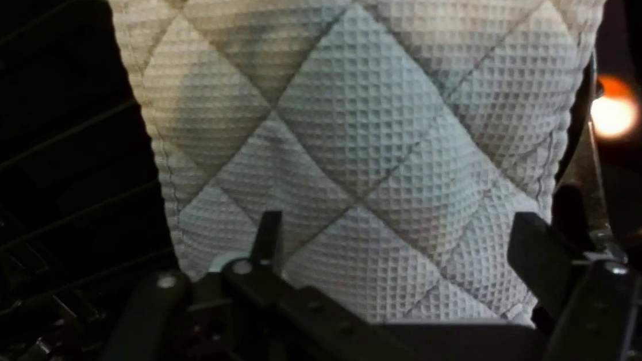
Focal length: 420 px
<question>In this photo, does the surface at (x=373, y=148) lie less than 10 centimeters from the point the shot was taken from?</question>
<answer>No</answer>
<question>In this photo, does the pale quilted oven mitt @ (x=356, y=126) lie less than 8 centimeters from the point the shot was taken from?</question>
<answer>No</answer>
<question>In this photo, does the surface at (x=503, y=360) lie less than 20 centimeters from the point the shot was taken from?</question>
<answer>Yes</answer>
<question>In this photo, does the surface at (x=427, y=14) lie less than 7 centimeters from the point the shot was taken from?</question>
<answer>No</answer>
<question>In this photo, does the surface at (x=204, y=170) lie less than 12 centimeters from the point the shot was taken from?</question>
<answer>No</answer>
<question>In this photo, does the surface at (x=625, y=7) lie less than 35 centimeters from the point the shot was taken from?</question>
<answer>Yes</answer>
